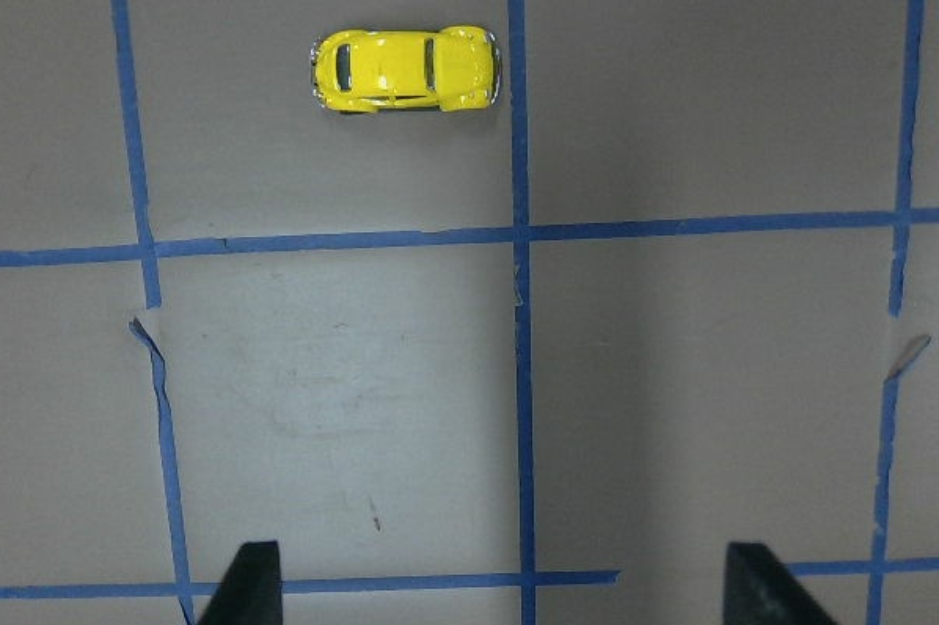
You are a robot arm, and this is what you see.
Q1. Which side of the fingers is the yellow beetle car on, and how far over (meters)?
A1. Left 0.058m

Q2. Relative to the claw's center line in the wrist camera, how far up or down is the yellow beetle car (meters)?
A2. Up 0.159m

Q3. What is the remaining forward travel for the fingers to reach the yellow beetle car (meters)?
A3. Approx. 0.277m

